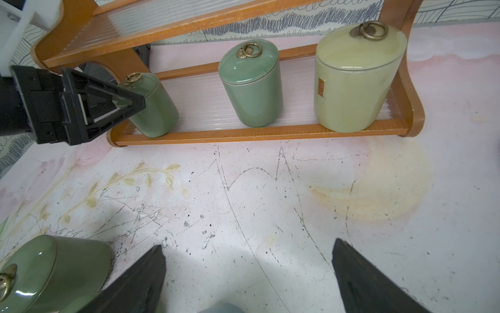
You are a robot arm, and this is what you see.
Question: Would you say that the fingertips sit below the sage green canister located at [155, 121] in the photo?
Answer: Yes

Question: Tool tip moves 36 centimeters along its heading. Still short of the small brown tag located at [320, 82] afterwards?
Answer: No

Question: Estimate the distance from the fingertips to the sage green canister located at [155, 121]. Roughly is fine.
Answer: 26 centimeters

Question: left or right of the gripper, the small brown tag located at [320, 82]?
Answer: Right

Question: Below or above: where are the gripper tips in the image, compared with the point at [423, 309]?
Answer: Above

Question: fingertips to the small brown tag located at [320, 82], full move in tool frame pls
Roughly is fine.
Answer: 8 centimeters right / 7 centimeters up / 15 centimeters forward

